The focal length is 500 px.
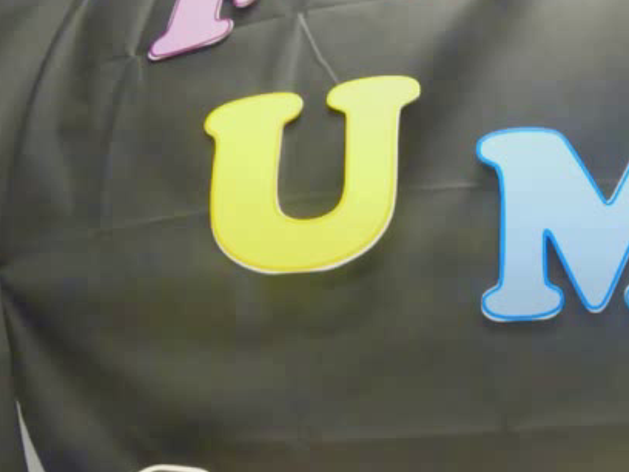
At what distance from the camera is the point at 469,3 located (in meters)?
0.745

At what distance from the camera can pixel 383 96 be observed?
75.7 centimetres

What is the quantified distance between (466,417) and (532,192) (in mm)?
400

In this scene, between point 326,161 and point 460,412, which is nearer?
point 460,412

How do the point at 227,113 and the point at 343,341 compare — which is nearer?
the point at 343,341

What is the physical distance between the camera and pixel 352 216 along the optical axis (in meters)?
0.742

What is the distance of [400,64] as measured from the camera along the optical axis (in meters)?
0.767

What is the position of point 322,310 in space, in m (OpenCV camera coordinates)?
(0.012, 0.127, 0.743)

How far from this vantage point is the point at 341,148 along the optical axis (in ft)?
2.550

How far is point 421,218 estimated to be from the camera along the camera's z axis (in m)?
0.706

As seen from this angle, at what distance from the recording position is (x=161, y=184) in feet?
2.852

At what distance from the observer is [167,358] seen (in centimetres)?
83.8

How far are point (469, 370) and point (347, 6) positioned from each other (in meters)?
0.747

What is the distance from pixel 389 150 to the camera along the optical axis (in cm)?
73.8

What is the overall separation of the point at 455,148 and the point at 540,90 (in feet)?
0.568

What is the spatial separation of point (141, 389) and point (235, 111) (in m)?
0.573

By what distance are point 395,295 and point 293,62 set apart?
49.5cm

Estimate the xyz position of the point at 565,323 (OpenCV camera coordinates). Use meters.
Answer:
(0.354, 0.136, 0.622)

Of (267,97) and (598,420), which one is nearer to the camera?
(598,420)

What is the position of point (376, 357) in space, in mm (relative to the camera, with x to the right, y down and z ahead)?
(91, 205, 715)

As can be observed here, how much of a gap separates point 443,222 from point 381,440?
15.59 inches
